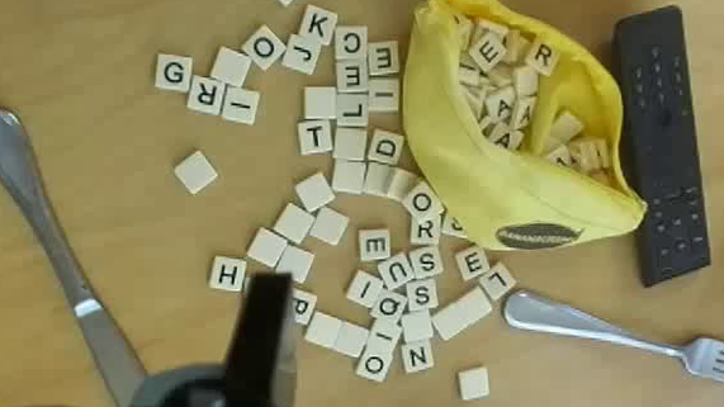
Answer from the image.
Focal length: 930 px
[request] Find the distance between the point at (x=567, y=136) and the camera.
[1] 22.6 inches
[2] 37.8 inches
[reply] 1
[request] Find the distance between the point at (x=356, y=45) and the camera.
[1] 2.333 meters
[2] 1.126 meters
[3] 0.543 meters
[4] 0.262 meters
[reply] 3
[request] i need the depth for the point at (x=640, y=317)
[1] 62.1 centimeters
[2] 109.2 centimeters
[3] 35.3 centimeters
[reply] 1
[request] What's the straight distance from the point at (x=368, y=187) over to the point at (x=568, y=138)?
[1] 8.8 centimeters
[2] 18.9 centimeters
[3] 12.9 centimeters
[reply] 3
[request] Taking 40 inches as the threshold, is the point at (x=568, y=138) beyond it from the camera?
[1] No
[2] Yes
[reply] 1
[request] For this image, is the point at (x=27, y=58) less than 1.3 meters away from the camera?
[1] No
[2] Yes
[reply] 2
